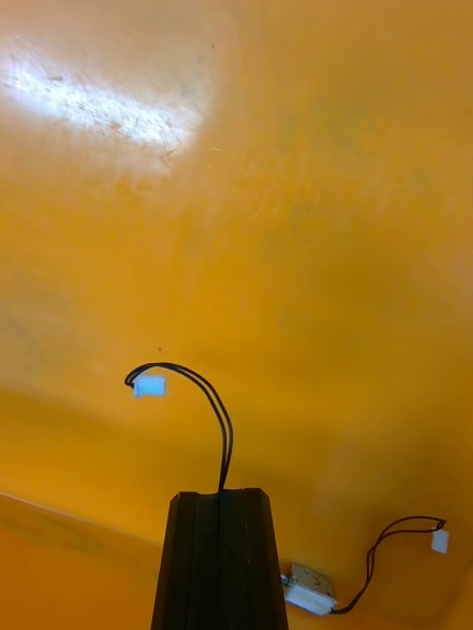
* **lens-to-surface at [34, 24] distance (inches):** 5.3
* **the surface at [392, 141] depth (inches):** 5.6
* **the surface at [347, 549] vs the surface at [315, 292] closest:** surface at [315, 292]
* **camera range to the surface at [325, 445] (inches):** 6.8
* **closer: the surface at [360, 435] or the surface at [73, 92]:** surface at [73, 92]
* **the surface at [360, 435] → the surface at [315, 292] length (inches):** 2.4
